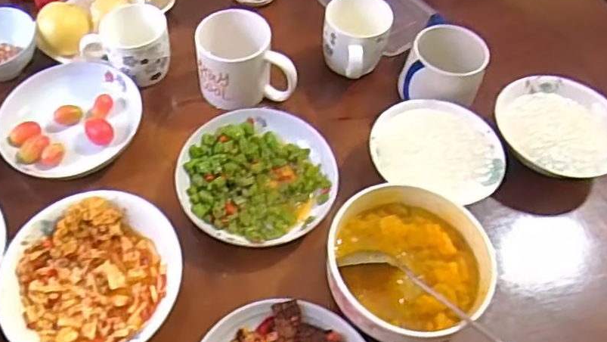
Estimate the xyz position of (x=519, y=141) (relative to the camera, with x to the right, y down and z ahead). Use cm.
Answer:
(24.7, -3.6, 68.9)

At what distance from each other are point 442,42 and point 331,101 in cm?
15.8

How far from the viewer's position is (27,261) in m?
0.542

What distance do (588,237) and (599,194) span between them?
0.258ft

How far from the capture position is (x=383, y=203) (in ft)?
1.969

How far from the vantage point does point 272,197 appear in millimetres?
631

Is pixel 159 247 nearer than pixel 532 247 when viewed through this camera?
Yes

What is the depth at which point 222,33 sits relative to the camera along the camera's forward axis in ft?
2.210

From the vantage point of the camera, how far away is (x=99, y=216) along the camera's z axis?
1.878 ft

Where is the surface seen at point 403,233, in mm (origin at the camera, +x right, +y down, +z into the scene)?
(98, 61, 589)

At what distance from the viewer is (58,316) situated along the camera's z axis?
0.531 meters

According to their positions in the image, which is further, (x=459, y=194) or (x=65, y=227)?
(x=459, y=194)

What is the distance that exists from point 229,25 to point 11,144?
0.301 metres

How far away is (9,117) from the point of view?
2.113ft

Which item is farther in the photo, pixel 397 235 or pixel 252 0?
pixel 252 0

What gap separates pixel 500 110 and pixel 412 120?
115 mm

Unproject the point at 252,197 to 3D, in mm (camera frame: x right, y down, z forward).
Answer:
(-58, 29, 628)

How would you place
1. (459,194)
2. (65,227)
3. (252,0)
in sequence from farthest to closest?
(252,0)
(459,194)
(65,227)

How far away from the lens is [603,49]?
2.720ft

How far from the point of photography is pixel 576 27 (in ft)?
2.772

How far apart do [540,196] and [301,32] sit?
1.250 ft

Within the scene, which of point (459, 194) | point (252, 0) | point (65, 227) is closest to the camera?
point (65, 227)

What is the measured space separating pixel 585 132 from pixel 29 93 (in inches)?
26.69
